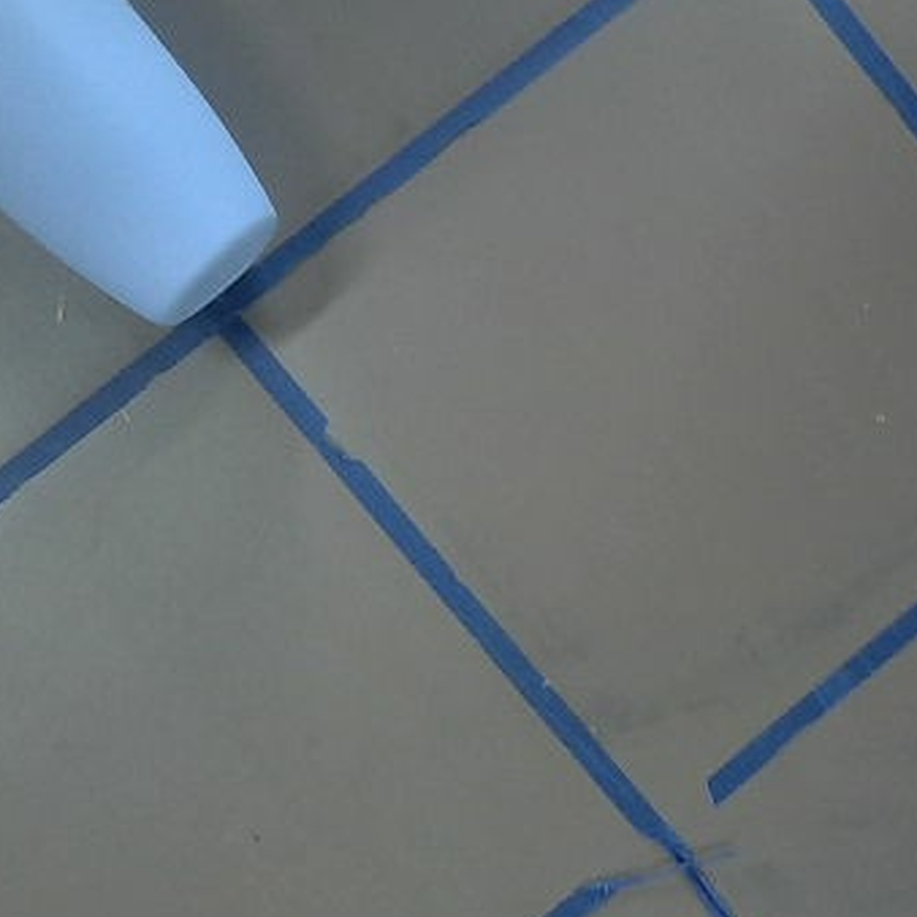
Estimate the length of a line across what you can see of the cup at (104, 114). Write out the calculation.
Real size ~ 7.0 cm
Endpoints: (7, 212), (166, 53)
Size in pixels = sqrt((166 - 7)**2 + (212 - 53)**2) = 225 px
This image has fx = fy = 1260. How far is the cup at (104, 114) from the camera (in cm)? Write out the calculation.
Distance = focal length * real size / size in pixels = 1260 * 7.0 / 225 = 39.2 cm
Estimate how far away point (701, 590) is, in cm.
45.5
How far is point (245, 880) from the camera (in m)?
0.449
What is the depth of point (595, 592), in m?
0.453
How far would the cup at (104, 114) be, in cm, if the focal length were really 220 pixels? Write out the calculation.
Distance = focal length * real size / size in pixels = 220 * 7.0 / 225 = 6.8 cm
